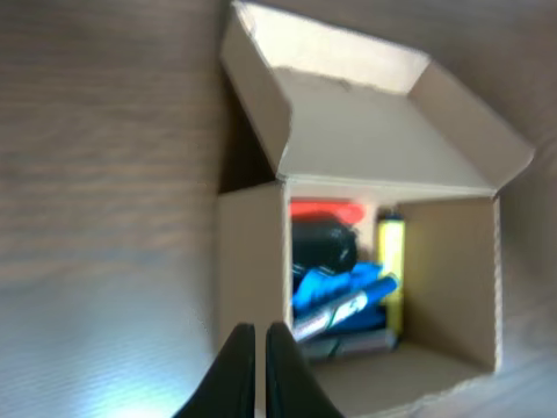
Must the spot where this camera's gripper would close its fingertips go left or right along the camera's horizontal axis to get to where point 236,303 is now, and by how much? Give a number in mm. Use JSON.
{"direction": "left", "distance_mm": 23}

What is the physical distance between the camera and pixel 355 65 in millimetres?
333

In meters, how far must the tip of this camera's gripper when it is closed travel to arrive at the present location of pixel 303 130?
0.174

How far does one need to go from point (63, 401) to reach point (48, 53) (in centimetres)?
22.3

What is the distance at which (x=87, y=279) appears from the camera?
0.791 feet

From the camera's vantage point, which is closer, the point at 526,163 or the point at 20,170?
the point at 20,170

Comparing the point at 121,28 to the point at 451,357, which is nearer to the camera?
the point at 121,28

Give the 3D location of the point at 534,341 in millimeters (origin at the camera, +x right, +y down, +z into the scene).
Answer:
(329, 171, 499)

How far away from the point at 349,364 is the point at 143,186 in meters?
0.208

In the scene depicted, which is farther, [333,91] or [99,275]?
[333,91]

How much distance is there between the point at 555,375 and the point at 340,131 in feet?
1.642

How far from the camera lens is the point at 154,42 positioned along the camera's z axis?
10.56 inches

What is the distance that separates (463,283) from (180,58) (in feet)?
0.949

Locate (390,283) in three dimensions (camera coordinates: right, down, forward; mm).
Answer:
(93, 63, 320)

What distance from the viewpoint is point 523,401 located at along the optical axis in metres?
0.483

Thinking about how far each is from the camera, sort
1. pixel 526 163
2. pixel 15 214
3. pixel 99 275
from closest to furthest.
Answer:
1. pixel 15 214
2. pixel 99 275
3. pixel 526 163

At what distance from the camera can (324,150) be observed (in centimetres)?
23.9

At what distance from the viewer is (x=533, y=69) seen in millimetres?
519

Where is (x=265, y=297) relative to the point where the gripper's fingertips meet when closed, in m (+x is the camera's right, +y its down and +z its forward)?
(-0.002, 0.017, 0.123)

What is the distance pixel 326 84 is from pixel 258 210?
0.147 m

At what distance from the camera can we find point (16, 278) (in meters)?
0.221

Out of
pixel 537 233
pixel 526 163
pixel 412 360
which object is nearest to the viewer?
pixel 526 163

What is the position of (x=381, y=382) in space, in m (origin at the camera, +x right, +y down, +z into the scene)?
(0.072, 0.122, 0.267)

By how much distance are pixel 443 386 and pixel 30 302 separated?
0.279 meters

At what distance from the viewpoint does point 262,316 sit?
0.727 feet

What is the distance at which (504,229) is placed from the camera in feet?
1.558

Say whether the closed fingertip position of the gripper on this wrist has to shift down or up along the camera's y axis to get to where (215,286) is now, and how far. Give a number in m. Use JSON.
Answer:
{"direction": "down", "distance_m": 0.025}
